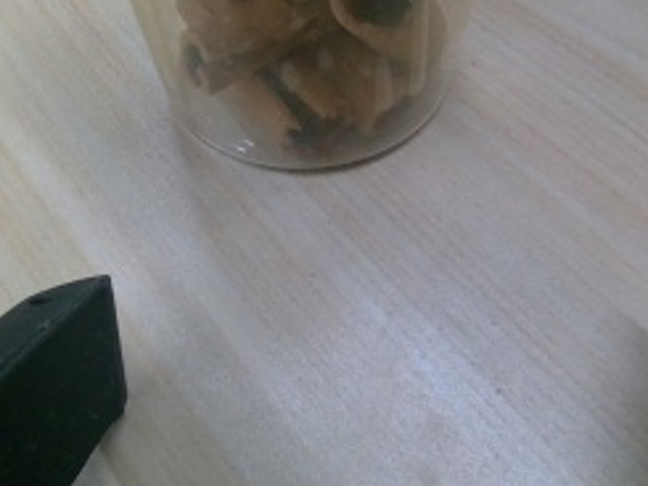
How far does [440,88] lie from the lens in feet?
0.398

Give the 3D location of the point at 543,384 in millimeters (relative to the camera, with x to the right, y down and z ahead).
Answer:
(38, 24, 96)

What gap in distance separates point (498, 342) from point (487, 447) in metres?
0.018

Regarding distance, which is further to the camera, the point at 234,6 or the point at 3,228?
the point at 3,228

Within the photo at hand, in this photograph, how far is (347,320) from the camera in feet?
0.337

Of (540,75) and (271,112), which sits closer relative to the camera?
(271,112)

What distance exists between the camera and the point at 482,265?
0.351 ft

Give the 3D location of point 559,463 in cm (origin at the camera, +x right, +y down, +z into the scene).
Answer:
(3.8, 3.6, 9.0)

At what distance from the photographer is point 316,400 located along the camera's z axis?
0.096m

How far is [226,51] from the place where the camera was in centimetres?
9.9

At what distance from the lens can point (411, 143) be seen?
0.398 ft

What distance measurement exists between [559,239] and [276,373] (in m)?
0.059

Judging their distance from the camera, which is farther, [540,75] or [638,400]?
[540,75]

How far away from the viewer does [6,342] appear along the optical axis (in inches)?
2.51

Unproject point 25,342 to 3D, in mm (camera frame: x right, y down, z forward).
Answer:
(-33, 11, 64)

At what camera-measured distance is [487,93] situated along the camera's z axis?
0.127m

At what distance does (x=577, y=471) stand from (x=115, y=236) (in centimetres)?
9.2

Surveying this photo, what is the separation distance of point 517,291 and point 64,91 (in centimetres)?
10.6

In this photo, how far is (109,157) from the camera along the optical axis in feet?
0.400

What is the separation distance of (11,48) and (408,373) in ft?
0.387

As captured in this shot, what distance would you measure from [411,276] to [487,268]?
0.015 m
